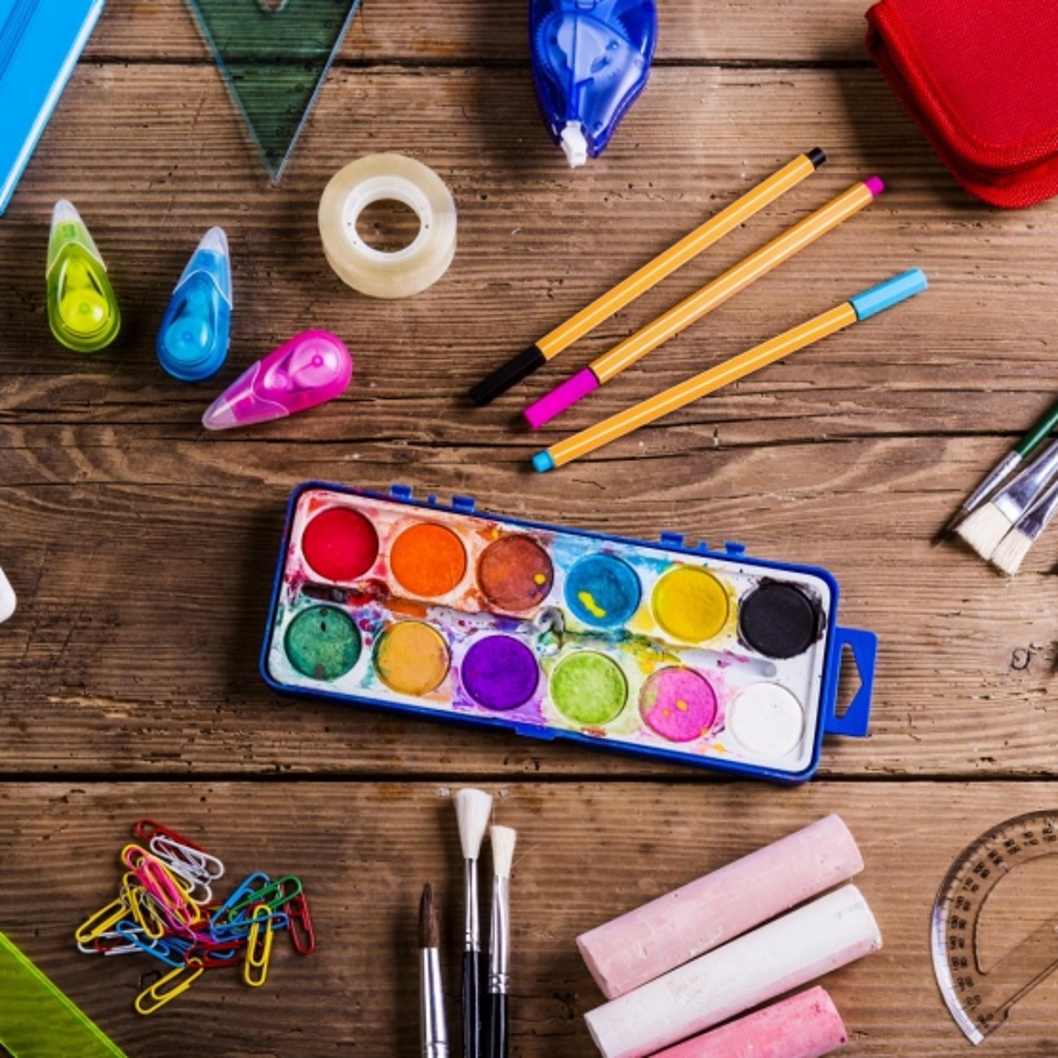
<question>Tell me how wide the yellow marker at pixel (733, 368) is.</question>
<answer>0.8 cm</answer>
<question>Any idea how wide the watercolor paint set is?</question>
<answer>7.8 cm</answer>
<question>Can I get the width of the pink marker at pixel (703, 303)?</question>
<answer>0.9 cm</answer>
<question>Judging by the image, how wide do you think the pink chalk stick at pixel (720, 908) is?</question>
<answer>2.5 cm</answer>
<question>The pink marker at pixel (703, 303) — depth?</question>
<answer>80.8 cm</answer>
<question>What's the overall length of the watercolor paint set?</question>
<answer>22.8 cm</answer>
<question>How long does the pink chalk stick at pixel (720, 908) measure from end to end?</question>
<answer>11.0 cm</answer>
